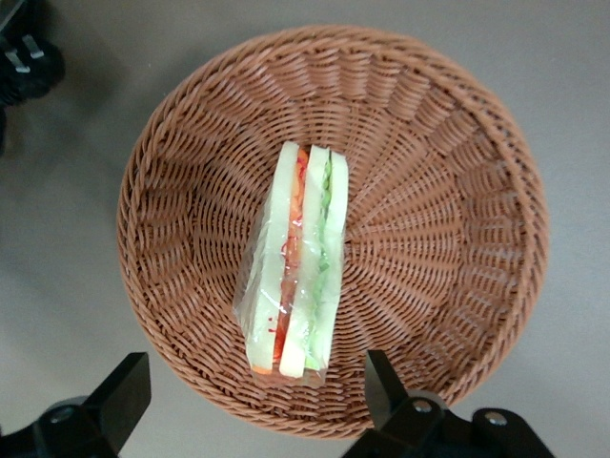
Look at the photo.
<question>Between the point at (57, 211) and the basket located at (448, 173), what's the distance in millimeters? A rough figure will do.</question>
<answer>325</answer>
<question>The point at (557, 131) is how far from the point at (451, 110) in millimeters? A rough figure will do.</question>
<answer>102</answer>
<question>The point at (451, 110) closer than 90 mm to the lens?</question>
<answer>no</answer>
